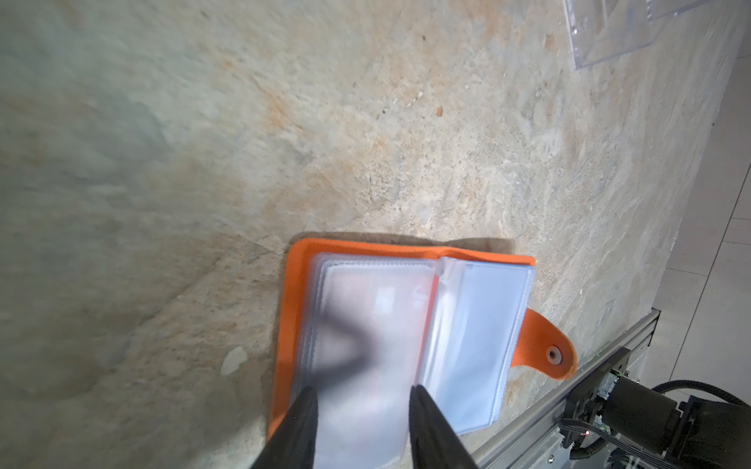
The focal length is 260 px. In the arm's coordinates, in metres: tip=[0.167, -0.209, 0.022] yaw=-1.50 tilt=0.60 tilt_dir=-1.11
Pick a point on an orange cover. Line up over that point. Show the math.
Orange cover: pixel (541, 334)
Spot straight below the gripper: (347, 385)
Offset right in the picture ≈ 0.129 m
Offset up in the picture ≈ -0.015 m (as if seen from straight overhead; perspective puts the point's pixel above the landing spot)
Picture right, in the arm's axes = (cos(yaw), sin(yaw)) = (cos(-1.50), sin(-1.50)) = (0.071, -0.997)
Picture up, in the arm's axes = (-sin(yaw), cos(yaw)) = (0.997, 0.071)
Move = offset right * picture right + offset up * picture up = 0.129 * (0.071, -0.997) + (-0.015) * (0.997, 0.071) = (-0.006, -0.130) m
Goal = tip + move = (0.167, -0.209) + (-0.006, -0.130) = (0.161, -0.339) m
Distance to move = sqrt((-0.006)^2 + (-0.130)^2) = 0.130 m
Lined up before the move (within 0.02 m)? 0.130 >= 0.02, so no
